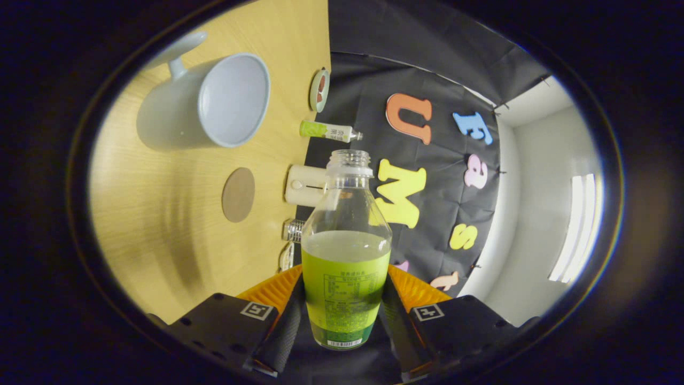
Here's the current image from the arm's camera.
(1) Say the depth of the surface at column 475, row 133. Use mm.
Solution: ~879 millimeters
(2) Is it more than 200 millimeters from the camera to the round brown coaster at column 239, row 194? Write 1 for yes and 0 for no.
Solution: 1
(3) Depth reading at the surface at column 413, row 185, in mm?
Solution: ~894 millimeters
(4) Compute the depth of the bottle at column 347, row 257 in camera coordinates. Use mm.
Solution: ~91 millimeters
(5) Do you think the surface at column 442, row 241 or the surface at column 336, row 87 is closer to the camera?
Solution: the surface at column 336, row 87
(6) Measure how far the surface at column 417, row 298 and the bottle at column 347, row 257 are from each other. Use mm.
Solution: ~54 millimeters
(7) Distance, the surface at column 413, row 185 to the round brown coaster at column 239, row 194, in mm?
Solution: ~839 millimeters
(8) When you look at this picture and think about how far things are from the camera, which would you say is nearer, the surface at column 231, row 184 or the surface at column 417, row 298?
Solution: the surface at column 417, row 298
